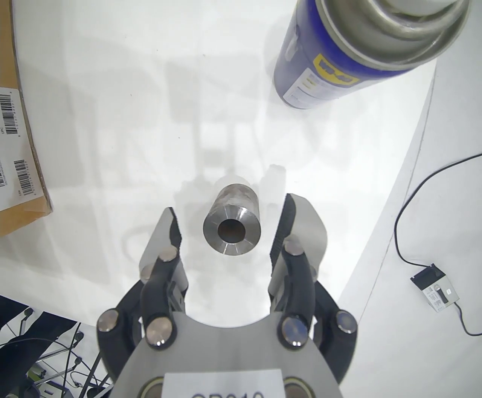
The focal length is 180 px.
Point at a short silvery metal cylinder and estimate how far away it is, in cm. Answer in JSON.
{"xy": [231, 228], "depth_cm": 12.5}
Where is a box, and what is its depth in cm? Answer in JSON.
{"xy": [35, 206], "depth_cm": 16.8}
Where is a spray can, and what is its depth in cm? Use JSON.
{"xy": [339, 47], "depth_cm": 4.4}
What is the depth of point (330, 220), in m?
0.159
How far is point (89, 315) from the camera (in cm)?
25.1
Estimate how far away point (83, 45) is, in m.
0.124
